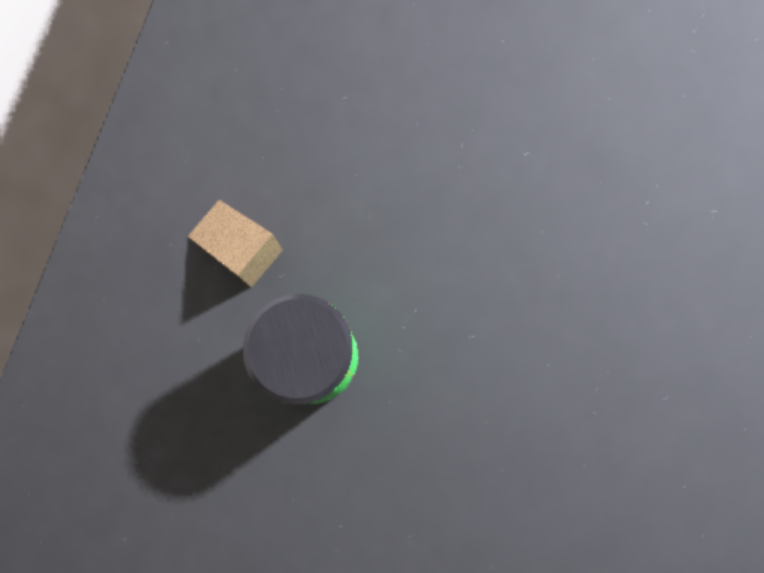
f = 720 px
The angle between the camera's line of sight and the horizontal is 81 degrees.
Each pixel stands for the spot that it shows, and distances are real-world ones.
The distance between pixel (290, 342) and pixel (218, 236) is 5.7 inches.
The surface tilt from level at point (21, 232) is 90 degrees.
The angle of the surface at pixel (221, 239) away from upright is 50 degrees.
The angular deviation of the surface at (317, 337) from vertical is 90 degrees.
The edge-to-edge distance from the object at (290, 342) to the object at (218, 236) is 1.6 inches.
